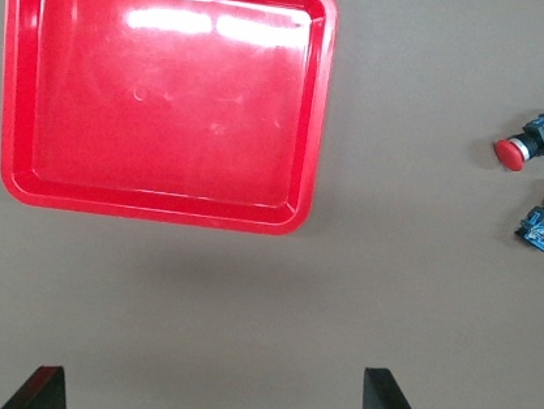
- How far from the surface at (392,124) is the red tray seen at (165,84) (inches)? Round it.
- Roughly 10 inches
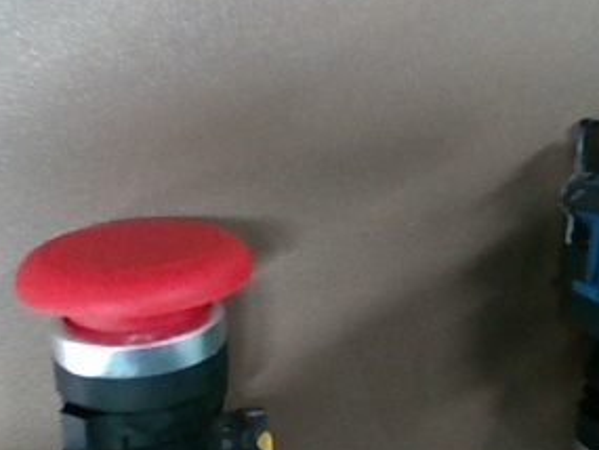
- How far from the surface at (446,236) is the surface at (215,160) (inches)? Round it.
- Roughly 2 inches
